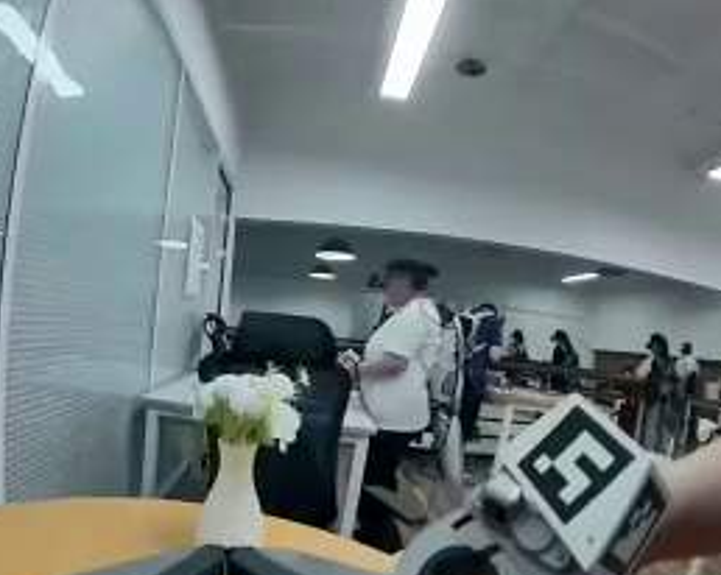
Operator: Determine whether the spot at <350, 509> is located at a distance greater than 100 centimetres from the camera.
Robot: Yep
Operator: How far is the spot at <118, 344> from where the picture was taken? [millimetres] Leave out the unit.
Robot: 1350
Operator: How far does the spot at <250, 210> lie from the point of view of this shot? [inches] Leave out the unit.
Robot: 157.0
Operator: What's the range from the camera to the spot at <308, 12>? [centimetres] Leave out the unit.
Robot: 315.3
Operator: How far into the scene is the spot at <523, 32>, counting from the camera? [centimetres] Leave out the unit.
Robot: 351.1
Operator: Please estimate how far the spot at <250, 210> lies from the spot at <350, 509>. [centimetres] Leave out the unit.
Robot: 305.5
